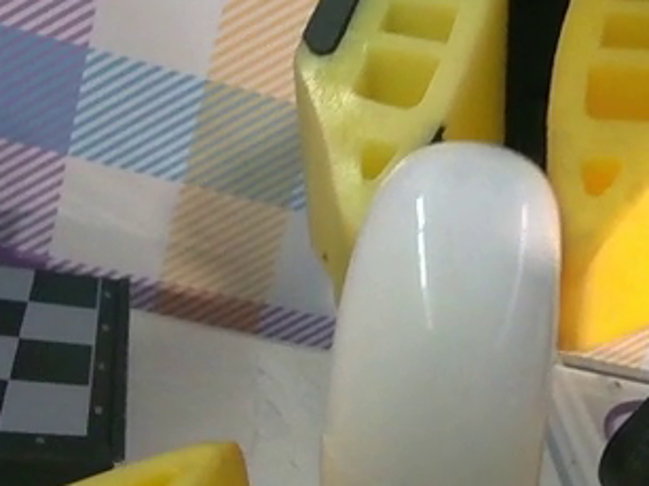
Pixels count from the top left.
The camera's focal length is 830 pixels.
The distance from the camera to point (225,49) is 25 inches.
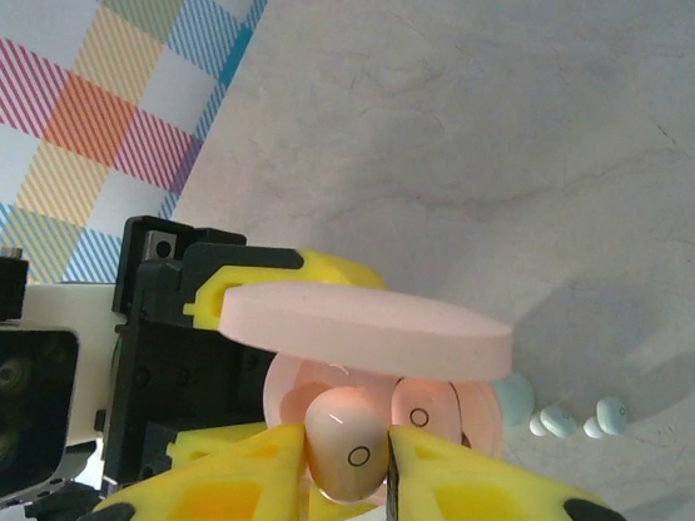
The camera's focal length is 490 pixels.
The distance from the camera to point (456,209) is 16 inches.
